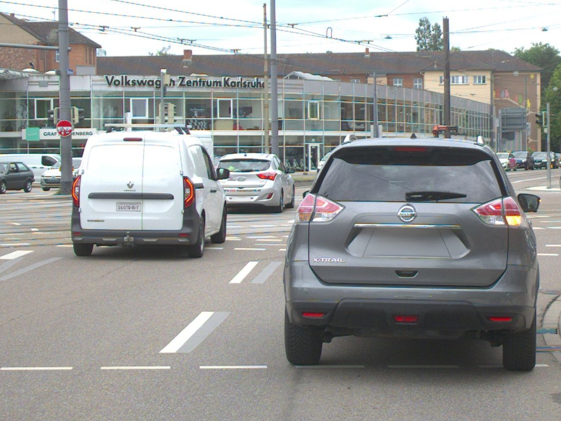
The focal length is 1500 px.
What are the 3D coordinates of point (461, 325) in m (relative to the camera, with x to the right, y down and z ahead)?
(1.17, 0.74, 9.65)

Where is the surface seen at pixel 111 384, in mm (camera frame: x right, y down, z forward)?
(-1157, 1179, 10281)

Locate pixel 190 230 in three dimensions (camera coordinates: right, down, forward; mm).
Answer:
(-1217, 272, 20253)

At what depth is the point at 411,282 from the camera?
984 cm

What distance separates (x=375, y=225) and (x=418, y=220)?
284 mm

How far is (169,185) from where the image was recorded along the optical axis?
2017 cm

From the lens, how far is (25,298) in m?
16.2

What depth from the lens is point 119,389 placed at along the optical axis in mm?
10027

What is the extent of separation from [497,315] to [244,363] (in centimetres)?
239

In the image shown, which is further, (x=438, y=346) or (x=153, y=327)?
(x=153, y=327)

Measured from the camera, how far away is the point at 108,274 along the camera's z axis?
18.9 m

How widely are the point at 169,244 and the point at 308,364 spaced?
1027 cm

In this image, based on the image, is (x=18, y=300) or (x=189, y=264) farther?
(x=189, y=264)

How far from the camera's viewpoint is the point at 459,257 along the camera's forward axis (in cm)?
980

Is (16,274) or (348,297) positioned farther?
(16,274)

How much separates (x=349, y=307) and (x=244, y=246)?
13574 millimetres

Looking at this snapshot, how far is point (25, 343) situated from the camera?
1251 cm

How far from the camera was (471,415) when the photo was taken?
915cm

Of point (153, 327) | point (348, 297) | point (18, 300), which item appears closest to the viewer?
point (348, 297)

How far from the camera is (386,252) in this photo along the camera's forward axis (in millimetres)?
9861

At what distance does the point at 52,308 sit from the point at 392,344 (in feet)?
19.5

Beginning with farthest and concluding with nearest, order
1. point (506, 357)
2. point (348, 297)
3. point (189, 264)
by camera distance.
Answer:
1. point (189, 264)
2. point (506, 357)
3. point (348, 297)

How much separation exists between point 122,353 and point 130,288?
17.4 feet
